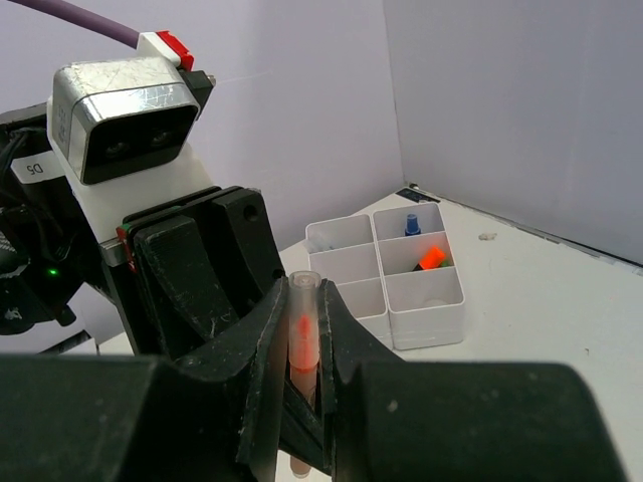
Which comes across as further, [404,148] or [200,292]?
[404,148]

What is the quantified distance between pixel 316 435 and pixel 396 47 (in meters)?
0.792

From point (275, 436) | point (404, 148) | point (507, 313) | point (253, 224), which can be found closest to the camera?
point (275, 436)

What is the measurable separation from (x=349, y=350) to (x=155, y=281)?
0.332 feet

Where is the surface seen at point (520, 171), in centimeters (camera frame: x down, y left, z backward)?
(-13.1, -34.4, -67.5)

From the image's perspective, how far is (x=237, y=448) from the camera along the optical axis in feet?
0.212

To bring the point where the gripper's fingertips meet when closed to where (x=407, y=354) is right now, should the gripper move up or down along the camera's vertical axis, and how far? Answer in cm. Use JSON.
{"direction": "down", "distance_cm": 12.4}

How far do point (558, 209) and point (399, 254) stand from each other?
31.2 cm

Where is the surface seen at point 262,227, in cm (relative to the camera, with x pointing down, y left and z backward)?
(-0.9, 2.7, -18.0)

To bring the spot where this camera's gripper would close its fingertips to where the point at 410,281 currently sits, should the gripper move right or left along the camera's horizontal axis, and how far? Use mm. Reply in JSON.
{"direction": "right", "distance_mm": 121}

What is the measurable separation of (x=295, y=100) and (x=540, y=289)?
1.714ft

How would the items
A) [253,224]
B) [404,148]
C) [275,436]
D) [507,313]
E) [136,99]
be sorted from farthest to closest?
1. [404,148]
2. [507,313]
3. [253,224]
4. [136,99]
5. [275,436]

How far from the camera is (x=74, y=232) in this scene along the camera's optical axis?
0.226m

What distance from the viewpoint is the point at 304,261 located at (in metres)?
0.741

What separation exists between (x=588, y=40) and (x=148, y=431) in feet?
2.136

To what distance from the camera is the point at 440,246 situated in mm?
532

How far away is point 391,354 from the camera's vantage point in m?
0.081

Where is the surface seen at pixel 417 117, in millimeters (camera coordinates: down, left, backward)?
(-269, -199, -817)

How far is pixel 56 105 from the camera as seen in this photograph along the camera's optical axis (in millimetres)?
130

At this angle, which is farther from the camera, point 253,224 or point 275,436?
point 253,224

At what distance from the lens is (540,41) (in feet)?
1.799

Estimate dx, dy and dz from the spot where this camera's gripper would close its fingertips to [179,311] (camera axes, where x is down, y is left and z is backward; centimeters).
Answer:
(0.8, 4.8, -0.1)

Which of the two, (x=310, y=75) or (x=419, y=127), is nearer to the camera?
(x=310, y=75)

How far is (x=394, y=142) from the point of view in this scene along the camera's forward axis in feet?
2.925

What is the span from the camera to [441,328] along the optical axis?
1.619 ft

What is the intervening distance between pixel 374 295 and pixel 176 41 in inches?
16.33

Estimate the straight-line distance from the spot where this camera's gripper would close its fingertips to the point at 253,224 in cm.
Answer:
4.5
